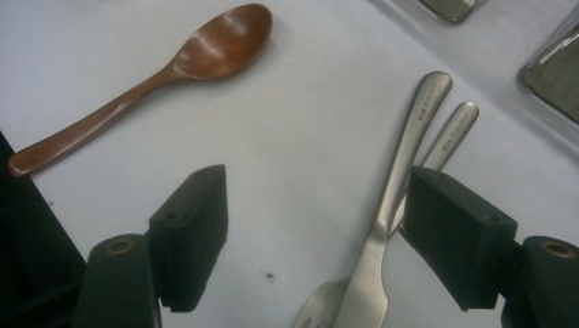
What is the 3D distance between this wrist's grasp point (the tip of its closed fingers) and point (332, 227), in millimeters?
65

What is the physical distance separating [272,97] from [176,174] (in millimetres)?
75

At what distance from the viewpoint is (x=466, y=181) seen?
171 mm

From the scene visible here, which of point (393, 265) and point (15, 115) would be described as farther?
point (15, 115)

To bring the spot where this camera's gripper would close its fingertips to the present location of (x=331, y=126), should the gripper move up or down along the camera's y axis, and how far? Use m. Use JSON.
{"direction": "up", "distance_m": 0.030}

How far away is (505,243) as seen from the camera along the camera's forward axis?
0.213 feet

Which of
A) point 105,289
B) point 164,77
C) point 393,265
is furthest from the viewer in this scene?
point 164,77

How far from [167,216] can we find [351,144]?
130 mm

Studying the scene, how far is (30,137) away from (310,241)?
18.8cm

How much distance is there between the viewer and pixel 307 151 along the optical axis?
0.179 m

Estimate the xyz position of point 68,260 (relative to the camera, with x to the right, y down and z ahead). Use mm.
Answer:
(-130, 57, 174)

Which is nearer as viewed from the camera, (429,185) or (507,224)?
(507,224)

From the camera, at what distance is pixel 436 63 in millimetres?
191

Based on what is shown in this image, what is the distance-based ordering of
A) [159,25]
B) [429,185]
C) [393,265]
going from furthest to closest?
[159,25] > [393,265] > [429,185]

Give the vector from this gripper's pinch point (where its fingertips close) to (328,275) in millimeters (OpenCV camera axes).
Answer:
(13, 54, 49)

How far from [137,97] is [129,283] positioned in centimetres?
15.5

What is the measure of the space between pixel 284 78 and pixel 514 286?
16.1cm

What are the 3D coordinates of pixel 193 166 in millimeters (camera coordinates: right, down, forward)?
(-58, 1, 180)

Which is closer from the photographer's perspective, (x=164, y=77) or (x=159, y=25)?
(x=164, y=77)

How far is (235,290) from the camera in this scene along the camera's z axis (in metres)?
0.161

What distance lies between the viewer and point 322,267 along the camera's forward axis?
0.163m

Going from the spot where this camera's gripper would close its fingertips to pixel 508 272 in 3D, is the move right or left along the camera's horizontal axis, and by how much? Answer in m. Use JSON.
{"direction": "right", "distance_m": 0.039}

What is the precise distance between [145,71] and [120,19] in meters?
0.048

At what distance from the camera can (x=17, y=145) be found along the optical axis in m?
0.187

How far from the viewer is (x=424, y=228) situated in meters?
0.087

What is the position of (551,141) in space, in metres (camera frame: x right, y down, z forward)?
(0.156, -0.013, 0.175)

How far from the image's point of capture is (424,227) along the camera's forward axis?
8.7cm
